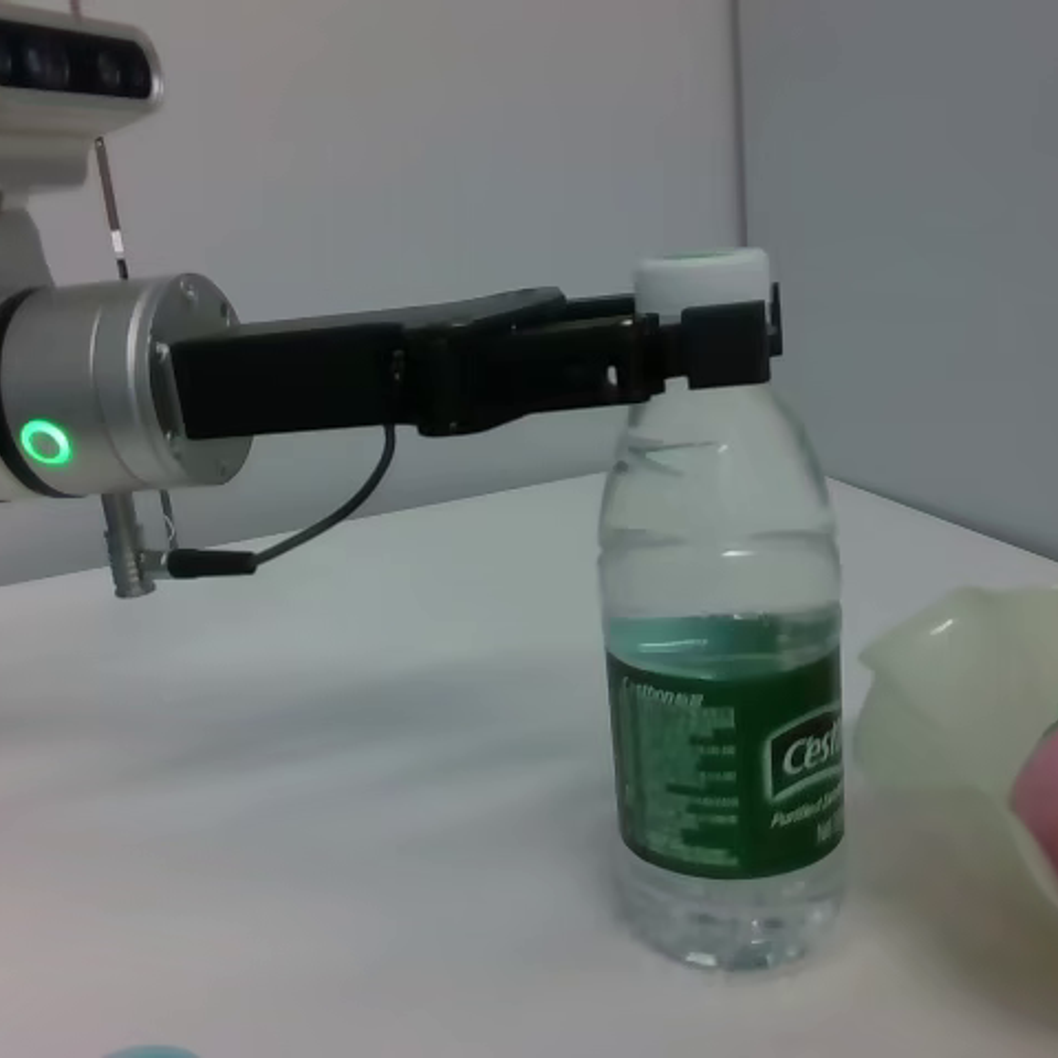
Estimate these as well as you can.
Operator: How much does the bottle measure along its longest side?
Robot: Somewhere around 14.6 cm.
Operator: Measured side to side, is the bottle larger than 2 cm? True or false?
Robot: True.
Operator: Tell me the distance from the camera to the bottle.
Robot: 30.7 cm, roughly.
